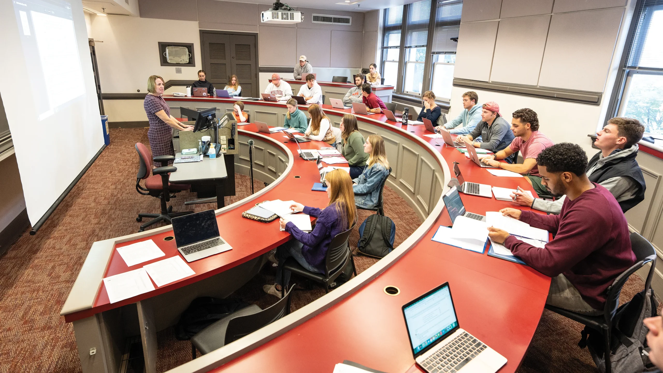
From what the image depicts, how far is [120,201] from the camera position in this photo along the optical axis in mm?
4754

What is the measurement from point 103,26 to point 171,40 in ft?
4.85

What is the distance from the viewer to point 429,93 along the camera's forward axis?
5848 millimetres

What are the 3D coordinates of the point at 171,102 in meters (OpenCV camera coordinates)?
(-3.35, -1.75, 7.49)

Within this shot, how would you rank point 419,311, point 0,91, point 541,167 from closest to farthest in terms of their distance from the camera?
point 419,311
point 541,167
point 0,91

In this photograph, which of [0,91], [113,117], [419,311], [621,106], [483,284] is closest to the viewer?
[419,311]

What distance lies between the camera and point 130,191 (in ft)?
16.8

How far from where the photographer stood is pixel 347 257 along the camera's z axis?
8.84ft

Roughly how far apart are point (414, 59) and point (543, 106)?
454 cm

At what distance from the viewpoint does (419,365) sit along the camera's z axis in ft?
4.10

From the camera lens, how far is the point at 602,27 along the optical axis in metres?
4.52

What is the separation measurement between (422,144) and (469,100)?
1.07 m

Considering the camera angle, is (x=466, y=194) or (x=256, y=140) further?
(x=256, y=140)

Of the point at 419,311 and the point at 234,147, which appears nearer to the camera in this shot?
the point at 419,311

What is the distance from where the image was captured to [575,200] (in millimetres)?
1852

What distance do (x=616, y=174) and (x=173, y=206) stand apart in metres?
4.58

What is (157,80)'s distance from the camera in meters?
4.59

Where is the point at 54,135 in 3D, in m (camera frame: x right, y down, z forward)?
(-3.37, -0.62, 4.36)

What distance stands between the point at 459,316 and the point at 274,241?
123cm

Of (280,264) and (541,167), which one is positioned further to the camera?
(280,264)

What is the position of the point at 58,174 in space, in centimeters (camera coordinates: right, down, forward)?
(-341, -15, 448)

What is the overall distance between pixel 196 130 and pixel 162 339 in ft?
8.64

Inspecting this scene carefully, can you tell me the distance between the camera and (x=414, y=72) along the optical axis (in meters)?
9.35
